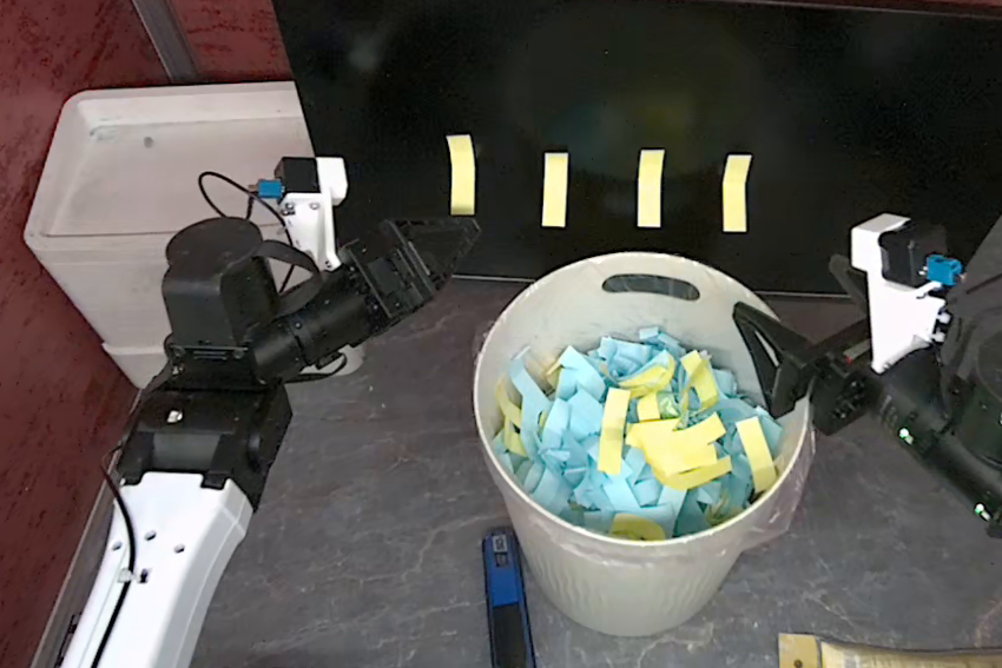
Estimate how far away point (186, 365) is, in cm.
53.7
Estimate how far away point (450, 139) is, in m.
0.71
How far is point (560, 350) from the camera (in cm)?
80.7
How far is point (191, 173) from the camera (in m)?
0.63
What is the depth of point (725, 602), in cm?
85.1
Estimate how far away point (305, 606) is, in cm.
84.5
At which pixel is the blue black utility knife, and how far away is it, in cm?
(505, 580), 83.0 cm
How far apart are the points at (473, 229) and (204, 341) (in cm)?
20.9
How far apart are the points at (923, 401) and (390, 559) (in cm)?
57.1
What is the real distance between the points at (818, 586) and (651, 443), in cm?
30.0
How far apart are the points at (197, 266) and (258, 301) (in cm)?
4.6
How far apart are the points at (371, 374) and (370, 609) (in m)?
0.27
